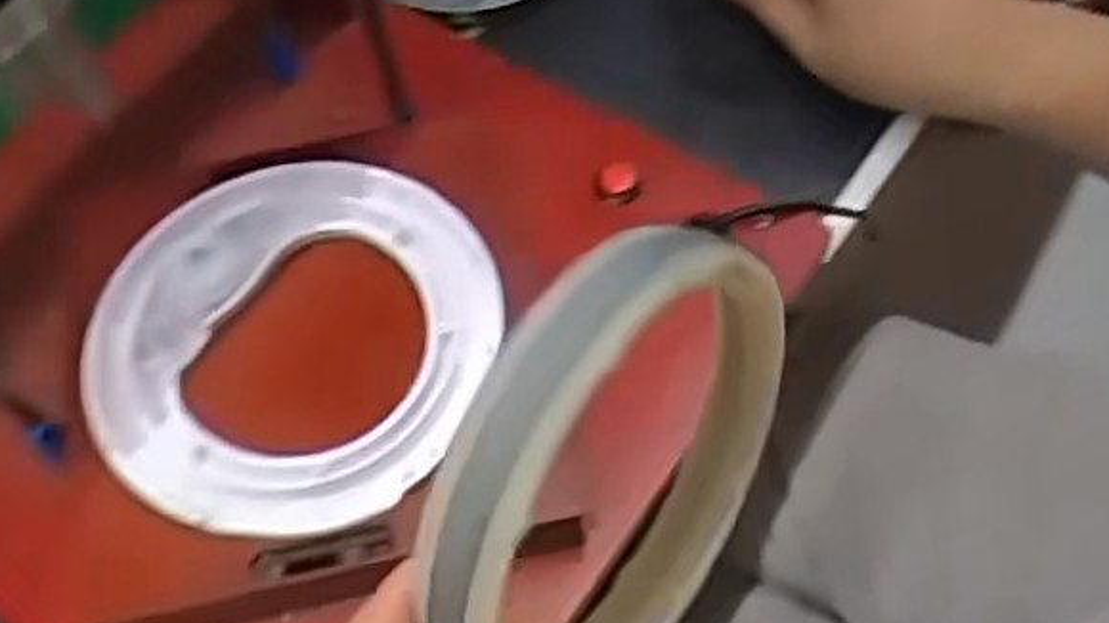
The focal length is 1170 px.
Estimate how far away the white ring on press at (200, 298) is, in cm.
38.8
